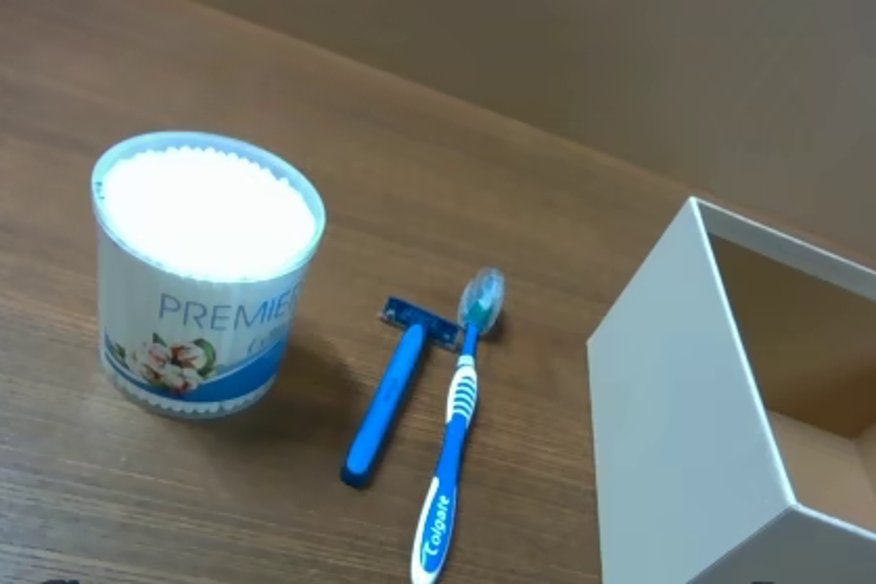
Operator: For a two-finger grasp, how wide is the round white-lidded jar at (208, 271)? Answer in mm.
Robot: 69 mm.
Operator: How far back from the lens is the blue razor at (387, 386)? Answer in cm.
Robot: 30.4 cm.
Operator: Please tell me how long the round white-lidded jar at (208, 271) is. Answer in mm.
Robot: 109 mm.
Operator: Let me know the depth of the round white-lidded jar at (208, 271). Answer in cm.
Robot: 22.1 cm.
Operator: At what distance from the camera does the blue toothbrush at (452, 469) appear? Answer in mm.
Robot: 286 mm.
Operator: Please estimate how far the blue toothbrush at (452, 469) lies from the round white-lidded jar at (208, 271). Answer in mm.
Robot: 129 mm.
